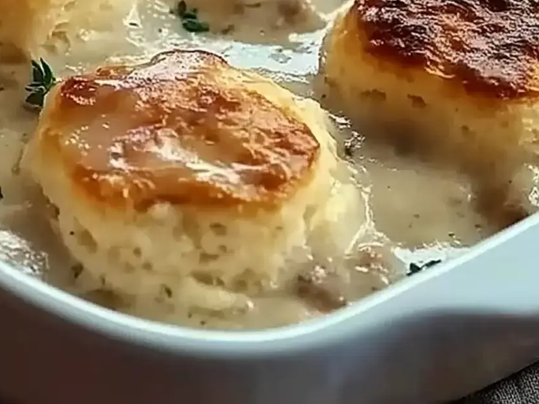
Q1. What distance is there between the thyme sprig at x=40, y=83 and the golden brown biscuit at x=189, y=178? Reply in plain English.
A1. It's about 0.058m.

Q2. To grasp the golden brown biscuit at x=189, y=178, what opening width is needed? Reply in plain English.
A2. Probably around 0.065m.

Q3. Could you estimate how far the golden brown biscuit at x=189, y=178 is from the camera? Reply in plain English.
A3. Maybe 0.443m.

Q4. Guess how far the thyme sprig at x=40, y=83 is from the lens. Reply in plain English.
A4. It's 0.488m away.

